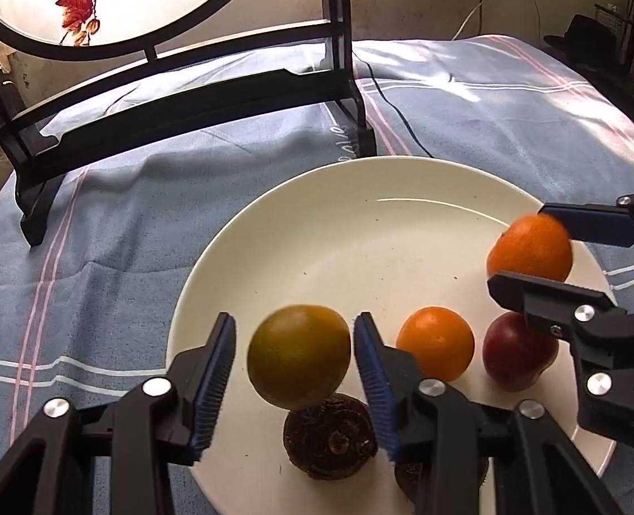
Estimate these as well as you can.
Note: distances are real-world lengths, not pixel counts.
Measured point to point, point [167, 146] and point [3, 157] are 31 inches apart.
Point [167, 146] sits 13 inches from the camera.
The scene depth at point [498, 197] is 8 inches.
